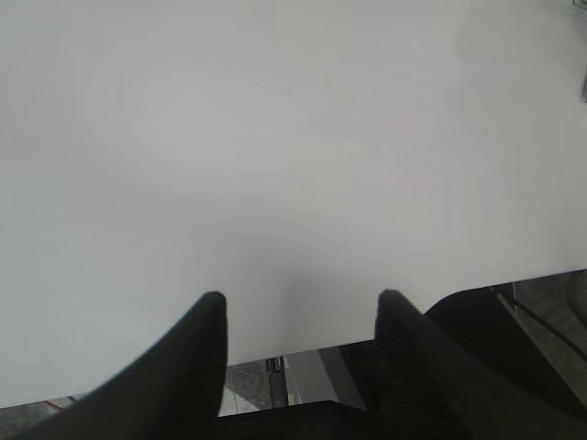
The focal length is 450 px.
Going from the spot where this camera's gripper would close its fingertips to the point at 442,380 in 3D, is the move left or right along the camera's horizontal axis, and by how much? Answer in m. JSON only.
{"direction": "right", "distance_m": 0.023}

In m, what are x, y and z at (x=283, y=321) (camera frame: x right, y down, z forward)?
(-0.008, 0.086, 0.334)

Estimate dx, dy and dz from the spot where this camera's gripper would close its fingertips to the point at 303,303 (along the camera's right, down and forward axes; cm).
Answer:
(0.4, 4.2, 21.5)

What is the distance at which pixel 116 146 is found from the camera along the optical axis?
324 mm

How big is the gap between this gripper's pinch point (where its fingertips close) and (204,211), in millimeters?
221

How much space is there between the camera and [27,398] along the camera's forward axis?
1.052 feet

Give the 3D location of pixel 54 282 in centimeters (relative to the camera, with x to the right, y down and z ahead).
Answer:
(-16.9, 5.5, 32.2)

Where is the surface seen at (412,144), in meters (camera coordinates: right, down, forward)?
(0.089, -0.046, 0.341)

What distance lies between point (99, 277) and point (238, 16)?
212 mm

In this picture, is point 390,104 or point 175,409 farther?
point 390,104

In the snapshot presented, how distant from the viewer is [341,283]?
33.9cm

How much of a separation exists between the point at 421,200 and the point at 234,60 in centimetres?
17.3

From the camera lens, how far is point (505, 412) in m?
0.067

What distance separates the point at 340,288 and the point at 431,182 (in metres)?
0.106

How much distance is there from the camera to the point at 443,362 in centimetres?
8.3

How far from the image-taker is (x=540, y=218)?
1.148 feet

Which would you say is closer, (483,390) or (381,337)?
(483,390)

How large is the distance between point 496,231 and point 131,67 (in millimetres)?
297

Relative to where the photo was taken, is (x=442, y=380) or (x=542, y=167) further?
(x=542, y=167)

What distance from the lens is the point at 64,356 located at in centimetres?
32.2

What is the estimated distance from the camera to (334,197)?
33.8 centimetres

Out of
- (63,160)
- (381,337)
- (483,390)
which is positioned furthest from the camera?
(63,160)

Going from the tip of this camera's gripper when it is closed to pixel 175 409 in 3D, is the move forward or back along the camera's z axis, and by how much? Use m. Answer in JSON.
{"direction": "back", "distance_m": 0.046}

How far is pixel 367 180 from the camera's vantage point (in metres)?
0.339

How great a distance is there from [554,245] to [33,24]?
1.361 feet

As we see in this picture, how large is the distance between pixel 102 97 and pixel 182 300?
0.510 ft

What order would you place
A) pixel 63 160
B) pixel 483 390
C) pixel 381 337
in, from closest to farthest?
pixel 483 390, pixel 381 337, pixel 63 160
